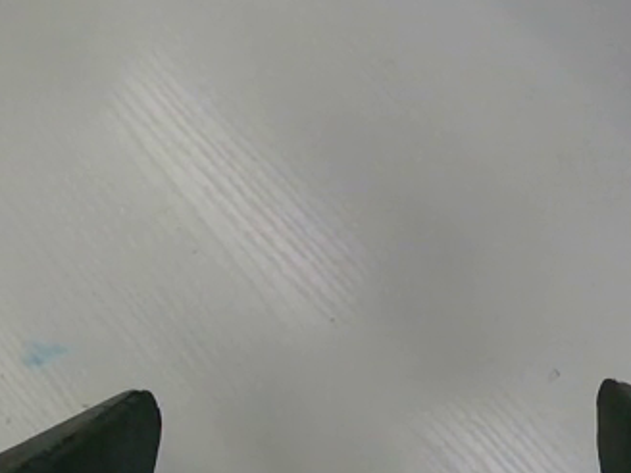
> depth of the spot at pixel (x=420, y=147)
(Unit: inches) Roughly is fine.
About 14 inches
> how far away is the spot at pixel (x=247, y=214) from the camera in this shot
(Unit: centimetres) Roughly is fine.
About 35 centimetres
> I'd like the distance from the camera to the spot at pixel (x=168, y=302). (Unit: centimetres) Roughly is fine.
About 34 centimetres
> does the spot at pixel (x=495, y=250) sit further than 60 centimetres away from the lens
Nope
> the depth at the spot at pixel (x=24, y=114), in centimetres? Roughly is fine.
About 37 centimetres
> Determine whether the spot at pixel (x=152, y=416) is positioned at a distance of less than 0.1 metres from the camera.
Nope
